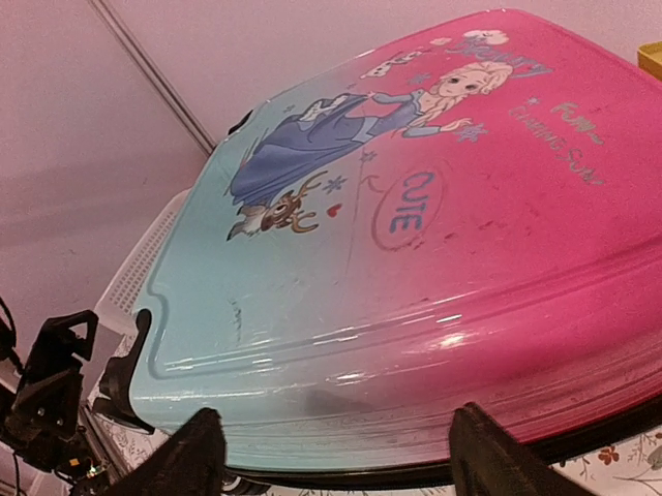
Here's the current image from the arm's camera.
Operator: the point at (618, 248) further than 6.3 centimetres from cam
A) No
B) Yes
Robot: B) Yes
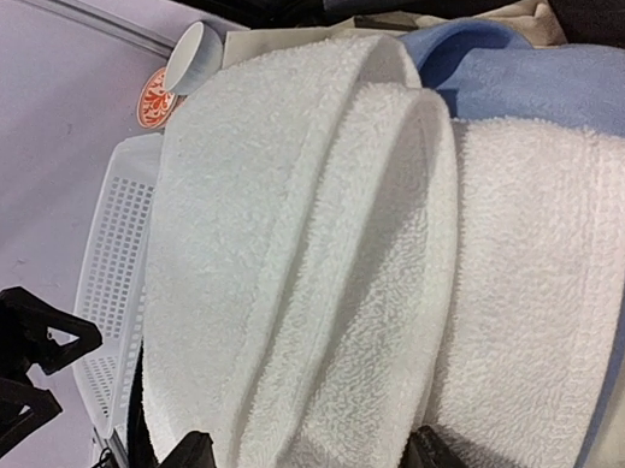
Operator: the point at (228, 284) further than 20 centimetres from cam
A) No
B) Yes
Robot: A) No
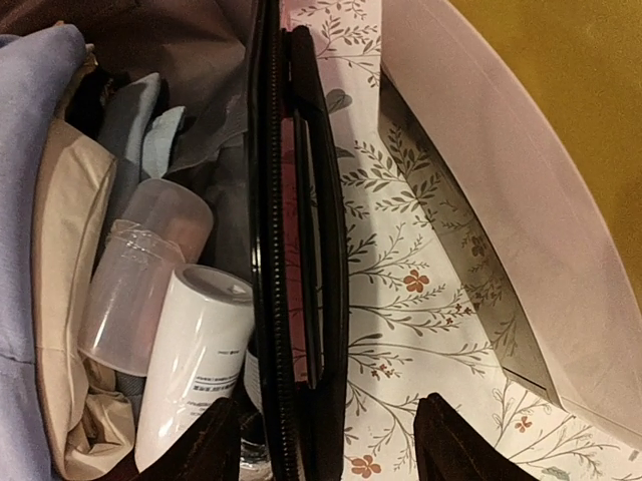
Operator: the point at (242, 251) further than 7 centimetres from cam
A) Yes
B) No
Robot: A) Yes
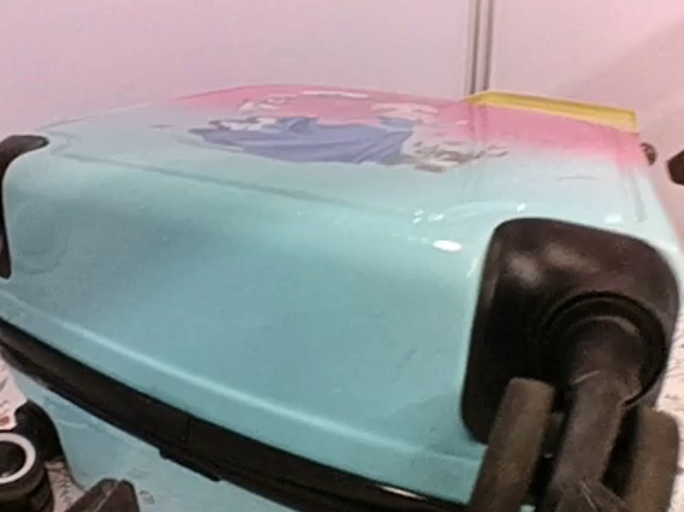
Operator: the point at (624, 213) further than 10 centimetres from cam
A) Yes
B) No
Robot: A) Yes
